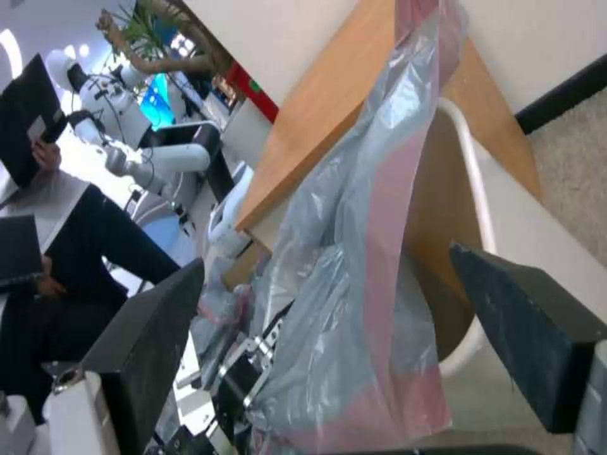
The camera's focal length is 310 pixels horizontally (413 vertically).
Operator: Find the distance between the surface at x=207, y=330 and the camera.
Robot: I'd estimate 97.5cm.
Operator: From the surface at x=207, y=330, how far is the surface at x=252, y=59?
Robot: About 62.2cm.
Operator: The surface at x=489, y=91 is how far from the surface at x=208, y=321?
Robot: Approximately 87.8cm.
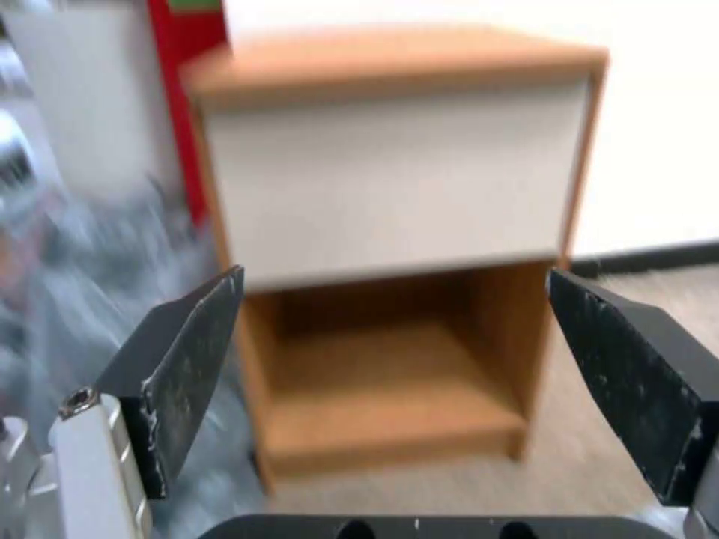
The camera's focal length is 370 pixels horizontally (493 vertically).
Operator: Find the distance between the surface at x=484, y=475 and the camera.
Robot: I'd estimate 55.7cm.
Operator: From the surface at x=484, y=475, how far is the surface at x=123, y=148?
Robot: About 91.2cm.
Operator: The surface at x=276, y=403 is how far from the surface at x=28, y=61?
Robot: Approximately 79.7cm.
